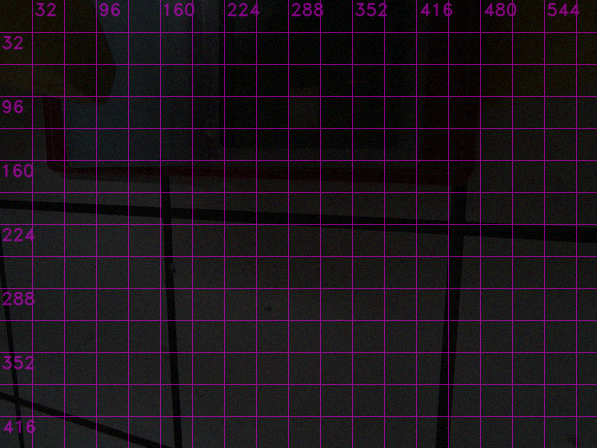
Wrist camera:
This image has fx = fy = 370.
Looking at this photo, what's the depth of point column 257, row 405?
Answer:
5.3 inches
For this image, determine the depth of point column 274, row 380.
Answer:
5.1 inches
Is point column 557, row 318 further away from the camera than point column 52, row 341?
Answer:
no
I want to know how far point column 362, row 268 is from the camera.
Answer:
4.5 inches
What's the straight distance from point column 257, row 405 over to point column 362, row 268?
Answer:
2.6 inches
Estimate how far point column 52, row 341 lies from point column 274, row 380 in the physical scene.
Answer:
4.5 inches
